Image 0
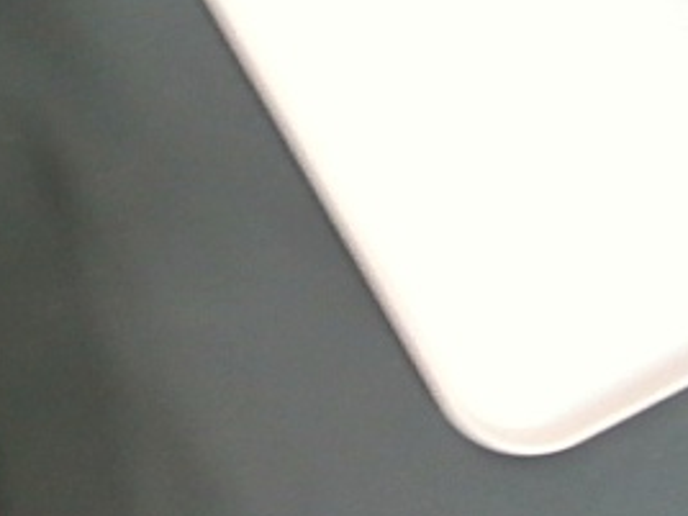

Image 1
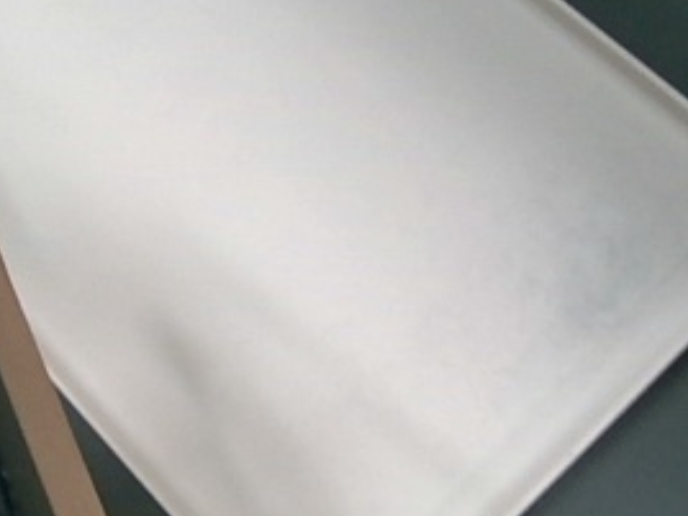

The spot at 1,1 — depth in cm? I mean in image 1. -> 47.6 centimetres.
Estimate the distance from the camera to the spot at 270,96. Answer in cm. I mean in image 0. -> 37.2 centimetres.
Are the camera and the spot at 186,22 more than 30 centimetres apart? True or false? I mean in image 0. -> True.
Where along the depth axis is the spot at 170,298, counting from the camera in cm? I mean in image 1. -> 44.1 centimetres.
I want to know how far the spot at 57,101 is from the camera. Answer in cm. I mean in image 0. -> 37.8 centimetres.
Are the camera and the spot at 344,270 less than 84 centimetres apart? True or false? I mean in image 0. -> True.
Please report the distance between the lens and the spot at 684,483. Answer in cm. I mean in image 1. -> 39.4 centimetres.
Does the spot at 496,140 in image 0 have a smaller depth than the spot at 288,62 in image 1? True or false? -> True.
